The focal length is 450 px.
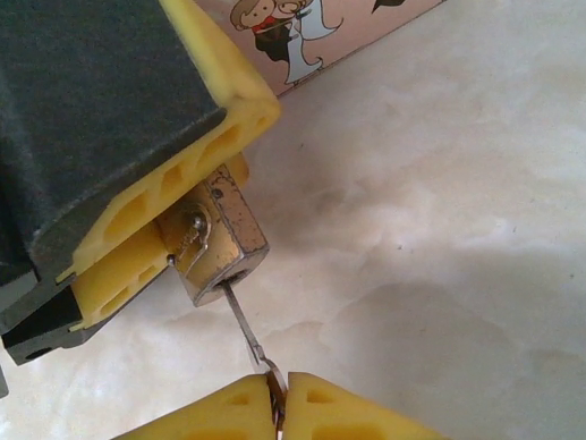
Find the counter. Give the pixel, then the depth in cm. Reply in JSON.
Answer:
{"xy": [474, 238], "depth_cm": 11.6}

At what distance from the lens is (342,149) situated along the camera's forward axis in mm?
143

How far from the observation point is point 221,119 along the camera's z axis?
8.2cm

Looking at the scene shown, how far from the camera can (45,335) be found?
0.095 m

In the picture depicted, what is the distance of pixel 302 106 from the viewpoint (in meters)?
0.156

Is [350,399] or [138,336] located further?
[138,336]

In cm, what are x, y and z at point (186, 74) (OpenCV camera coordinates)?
(-1.9, -2.6, 7.9)

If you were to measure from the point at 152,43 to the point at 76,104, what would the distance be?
20 mm

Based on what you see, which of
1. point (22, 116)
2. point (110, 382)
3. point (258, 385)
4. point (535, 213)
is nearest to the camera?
point (22, 116)

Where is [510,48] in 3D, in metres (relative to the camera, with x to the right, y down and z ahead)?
(0.061, -0.048, 0.129)

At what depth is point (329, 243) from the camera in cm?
13.4

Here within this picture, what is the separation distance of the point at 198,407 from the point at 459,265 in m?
0.074

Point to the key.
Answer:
(252, 340)

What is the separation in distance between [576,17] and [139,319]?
163 mm

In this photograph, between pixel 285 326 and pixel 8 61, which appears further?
pixel 285 326

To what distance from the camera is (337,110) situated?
0.489ft

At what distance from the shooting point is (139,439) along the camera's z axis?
6.5 cm

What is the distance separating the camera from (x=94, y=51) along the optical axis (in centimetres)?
7.3

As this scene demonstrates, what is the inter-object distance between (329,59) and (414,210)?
6.2 cm

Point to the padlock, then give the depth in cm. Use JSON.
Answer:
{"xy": [228, 244], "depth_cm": 9.2}
